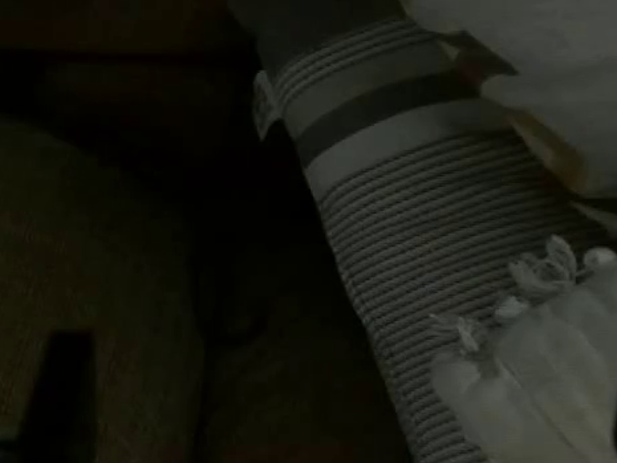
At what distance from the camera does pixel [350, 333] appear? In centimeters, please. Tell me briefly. Pixel [350, 333] lies at roughly 73.8 centimeters from the camera.
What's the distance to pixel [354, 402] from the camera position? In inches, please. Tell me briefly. Along the camera's viewing axis, pixel [354, 402] is 27.7 inches out.
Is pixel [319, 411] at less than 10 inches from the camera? Nope
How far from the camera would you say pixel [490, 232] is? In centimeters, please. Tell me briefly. The distance between the lens and pixel [490, 232] is 64.2 centimeters.
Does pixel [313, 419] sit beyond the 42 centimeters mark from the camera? Yep
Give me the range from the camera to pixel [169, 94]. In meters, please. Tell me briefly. Measured from the camera, pixel [169, 94] is 0.801 meters away.
